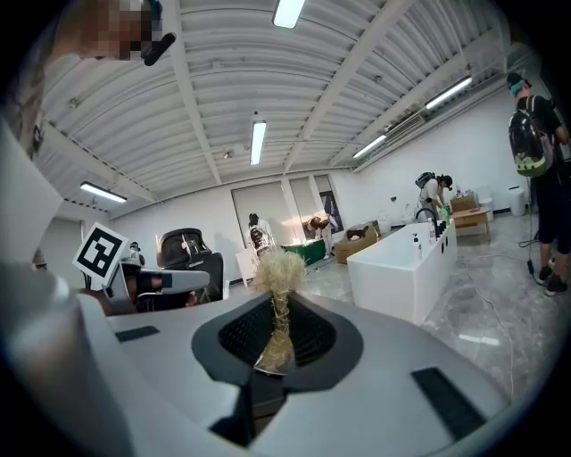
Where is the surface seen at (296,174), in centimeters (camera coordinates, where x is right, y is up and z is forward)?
(44.1, 169.2, 431.9)

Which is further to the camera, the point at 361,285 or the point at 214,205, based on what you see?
the point at 214,205

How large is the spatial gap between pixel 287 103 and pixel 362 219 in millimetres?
4485

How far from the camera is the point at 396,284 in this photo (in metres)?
0.768

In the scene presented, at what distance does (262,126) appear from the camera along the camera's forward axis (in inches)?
67.03

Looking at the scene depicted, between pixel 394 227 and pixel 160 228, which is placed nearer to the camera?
pixel 160 228

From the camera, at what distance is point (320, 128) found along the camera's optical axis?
8.306 ft

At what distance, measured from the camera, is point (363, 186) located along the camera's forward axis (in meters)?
4.684

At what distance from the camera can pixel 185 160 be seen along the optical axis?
2.228 m

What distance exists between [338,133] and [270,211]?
276.3 cm

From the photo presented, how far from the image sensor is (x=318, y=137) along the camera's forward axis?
286.7 cm

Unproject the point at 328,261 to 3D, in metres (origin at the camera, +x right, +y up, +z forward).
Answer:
(1.079, -0.875, 3.056)

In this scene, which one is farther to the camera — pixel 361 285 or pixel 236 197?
pixel 236 197

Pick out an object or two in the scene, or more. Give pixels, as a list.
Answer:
- brush [278, 273]

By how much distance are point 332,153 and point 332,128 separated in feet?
4.443

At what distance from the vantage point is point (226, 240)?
345.9 cm

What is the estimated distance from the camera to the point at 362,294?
1136 millimetres

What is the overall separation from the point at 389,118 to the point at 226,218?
15.512 feet
